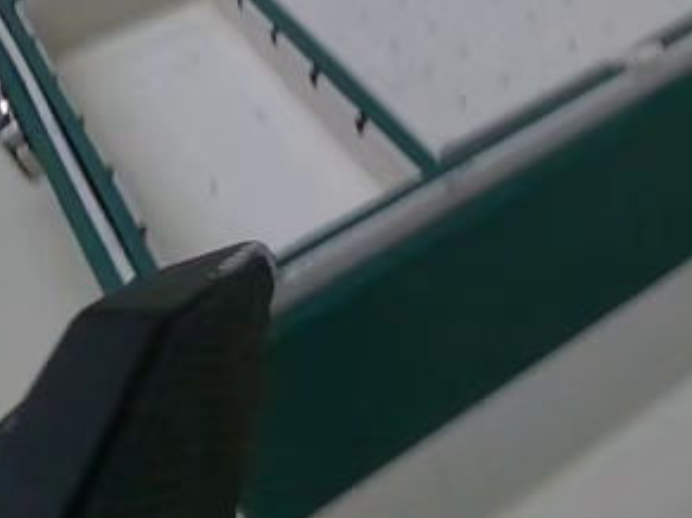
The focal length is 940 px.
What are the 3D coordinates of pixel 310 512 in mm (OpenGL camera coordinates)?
(-7, -53, -200)

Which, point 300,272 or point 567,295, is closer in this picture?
point 300,272

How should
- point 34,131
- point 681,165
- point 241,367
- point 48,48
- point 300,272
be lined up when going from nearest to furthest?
point 241,367, point 300,272, point 681,165, point 34,131, point 48,48

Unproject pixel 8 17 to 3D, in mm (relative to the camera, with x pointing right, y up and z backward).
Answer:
(-89, 64, -261)

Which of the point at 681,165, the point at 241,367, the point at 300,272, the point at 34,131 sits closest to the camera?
the point at 241,367

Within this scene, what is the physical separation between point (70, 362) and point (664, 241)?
0.162 m

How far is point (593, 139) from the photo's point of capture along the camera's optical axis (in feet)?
0.572

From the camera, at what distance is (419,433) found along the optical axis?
20.3cm

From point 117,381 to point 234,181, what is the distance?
0.473ft

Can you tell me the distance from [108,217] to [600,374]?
110mm

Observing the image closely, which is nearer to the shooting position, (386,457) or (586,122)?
(586,122)

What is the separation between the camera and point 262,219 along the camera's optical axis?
0.653 ft

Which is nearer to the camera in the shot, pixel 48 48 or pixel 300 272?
pixel 300 272

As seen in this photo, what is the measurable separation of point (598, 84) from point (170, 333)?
0.418 ft

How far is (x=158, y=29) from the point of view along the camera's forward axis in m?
0.266

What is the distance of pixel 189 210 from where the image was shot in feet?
0.682

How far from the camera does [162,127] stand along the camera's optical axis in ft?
0.764

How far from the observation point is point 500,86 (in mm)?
187

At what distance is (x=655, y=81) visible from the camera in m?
0.174

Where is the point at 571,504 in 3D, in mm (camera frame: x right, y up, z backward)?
(46, -50, -186)

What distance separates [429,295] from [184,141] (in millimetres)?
81

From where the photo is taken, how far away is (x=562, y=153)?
0.174 meters
